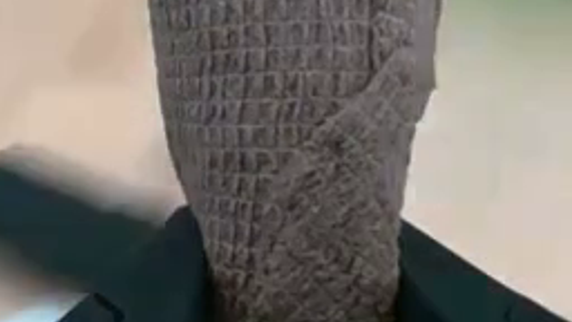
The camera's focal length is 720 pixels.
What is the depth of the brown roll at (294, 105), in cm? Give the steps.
True span ~ 3.0 cm
Edges: (161, 105), (425, 105)
Span in the image = 425 - 161 = 264 px
Depth = focal length * true span / span in the image = 720 * 3.0 / 264 = 8.2 cm
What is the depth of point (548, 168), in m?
0.346
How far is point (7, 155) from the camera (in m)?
0.329
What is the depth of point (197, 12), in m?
0.080
